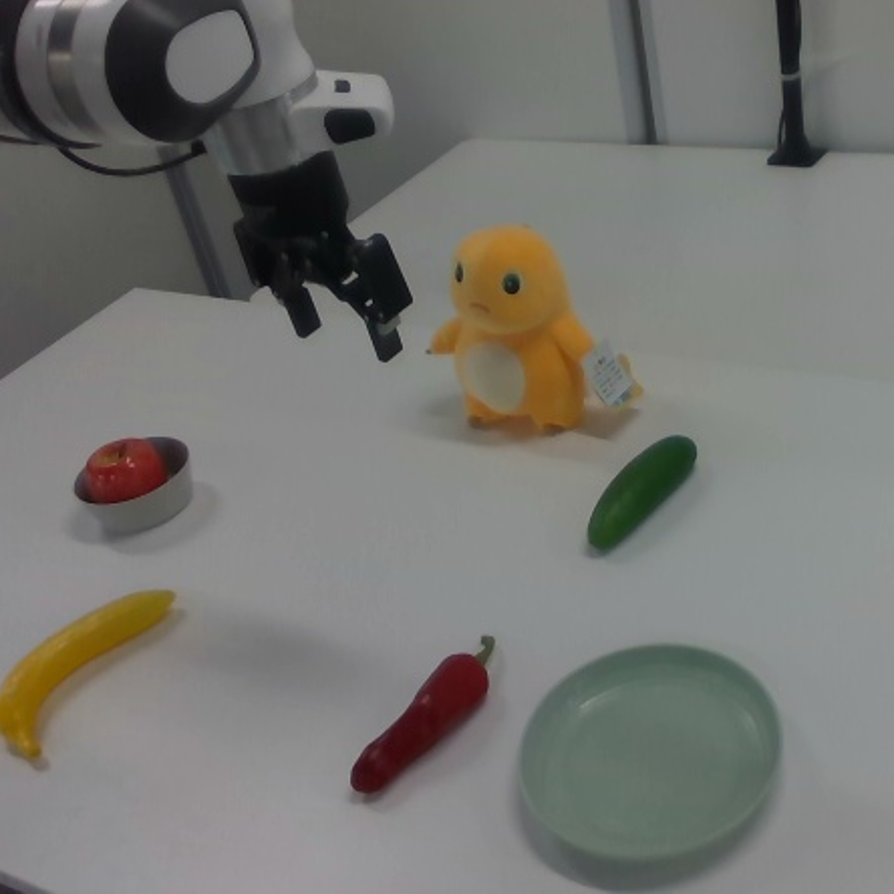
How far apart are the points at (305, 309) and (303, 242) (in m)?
0.09
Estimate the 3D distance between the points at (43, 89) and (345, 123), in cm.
18.9
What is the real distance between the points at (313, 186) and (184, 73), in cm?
15.2
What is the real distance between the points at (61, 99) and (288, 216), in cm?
17.4
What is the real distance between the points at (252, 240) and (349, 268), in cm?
8.9
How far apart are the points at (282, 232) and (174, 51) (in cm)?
17.9
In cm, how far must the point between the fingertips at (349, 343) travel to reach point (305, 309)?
4.9
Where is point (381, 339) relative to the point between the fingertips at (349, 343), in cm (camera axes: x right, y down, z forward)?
3.4, -0.1, -4.3
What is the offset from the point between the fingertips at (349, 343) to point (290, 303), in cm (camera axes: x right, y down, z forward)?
-4.6, -3.2, -0.1
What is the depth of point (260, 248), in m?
0.94
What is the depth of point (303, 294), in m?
0.97
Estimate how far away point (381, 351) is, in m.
0.92
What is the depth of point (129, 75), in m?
0.69
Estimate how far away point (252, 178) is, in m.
0.85
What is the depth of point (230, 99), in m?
0.75
